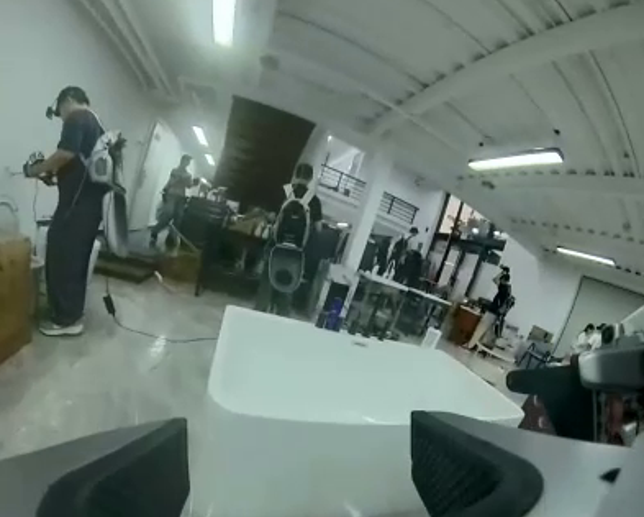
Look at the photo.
Q: Given 2.3 m, is the surface at column 415, row 255 nearer the camera than that? Answer yes or no.
A: No
Q: camera to the surface at column 349, row 391 distance pls
Tell me briefly.
A: Roughly 0.72 m from the viewpoint.
Q: Please compute the straight-line distance between the surface at column 123, row 102 and the surface at column 454, row 138. Tell me briefly.
A: Somewhere around 4.26 m.
Q: Between the surface at column 123, row 102 and the surface at column 513, row 232, which is at greater depth? Tell me briefly.
A: I'd go with the surface at column 513, row 232.
Q: Under 8 m from the camera, the surface at column 426, row 158? Answer yes or no.
A: Yes
Q: Okay, the surface at column 413, row 329 versus the surface at column 454, row 138: which one's closer to the camera? Tell me briefly.
A: It looks like the surface at column 454, row 138 is nearer.
Q: I need the actual distance from the surface at column 426, row 158 to the surface at column 413, row 329, not the on-screen one. Tell me briefly.
A: Roughly 2.99 m in a straight line.
